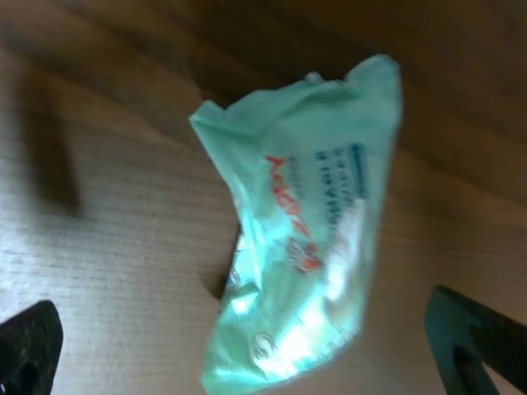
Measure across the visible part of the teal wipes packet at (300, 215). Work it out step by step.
Physical size ≈ 9.6 cm
Edges: (294, 83), (307, 370)
Size in the image = √((307 − 294)² + (370 − 83)²) = 287 px
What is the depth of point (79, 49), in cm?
10.5
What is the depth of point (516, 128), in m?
0.18
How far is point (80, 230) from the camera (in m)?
0.12
